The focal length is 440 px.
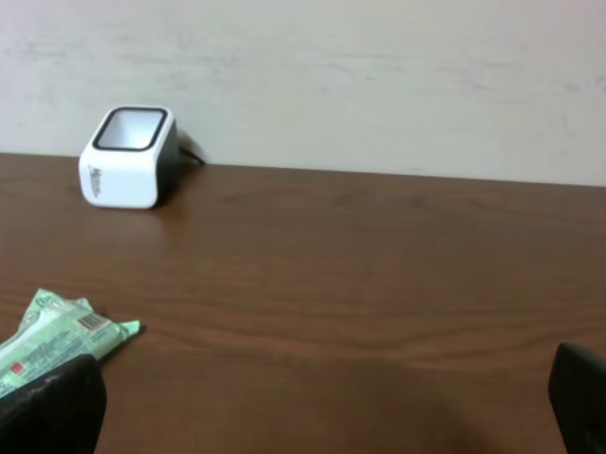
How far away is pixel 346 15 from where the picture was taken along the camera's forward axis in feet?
1.668

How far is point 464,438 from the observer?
0.850 ft

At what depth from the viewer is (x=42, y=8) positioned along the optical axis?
21.47 inches

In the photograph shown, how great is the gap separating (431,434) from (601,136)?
474 mm

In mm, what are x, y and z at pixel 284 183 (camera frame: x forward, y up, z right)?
(569, 56, -24)

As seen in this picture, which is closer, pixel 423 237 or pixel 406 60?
pixel 423 237

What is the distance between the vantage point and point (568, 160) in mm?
560

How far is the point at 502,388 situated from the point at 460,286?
0.110 m

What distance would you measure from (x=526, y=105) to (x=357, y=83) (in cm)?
21.1

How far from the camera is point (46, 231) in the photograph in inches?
18.32

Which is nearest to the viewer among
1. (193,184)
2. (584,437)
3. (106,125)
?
(584,437)

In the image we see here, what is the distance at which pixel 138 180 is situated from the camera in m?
0.485

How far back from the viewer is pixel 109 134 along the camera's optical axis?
0.509 meters

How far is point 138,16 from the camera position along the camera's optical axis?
1.761 ft

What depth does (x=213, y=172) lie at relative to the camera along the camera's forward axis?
59.7 cm

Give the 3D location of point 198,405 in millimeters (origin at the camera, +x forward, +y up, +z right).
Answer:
(281, -114, -66)

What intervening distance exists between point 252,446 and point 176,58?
0.470 m

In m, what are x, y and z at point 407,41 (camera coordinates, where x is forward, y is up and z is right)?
(0.514, 0.219, 0.123)

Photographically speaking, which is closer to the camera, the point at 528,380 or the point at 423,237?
the point at 528,380

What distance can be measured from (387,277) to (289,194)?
7.51 inches

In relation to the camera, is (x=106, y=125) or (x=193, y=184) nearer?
(x=106, y=125)

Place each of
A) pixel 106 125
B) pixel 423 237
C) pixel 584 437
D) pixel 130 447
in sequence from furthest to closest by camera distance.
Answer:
1. pixel 106 125
2. pixel 423 237
3. pixel 130 447
4. pixel 584 437

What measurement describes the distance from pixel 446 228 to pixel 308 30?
0.925 ft
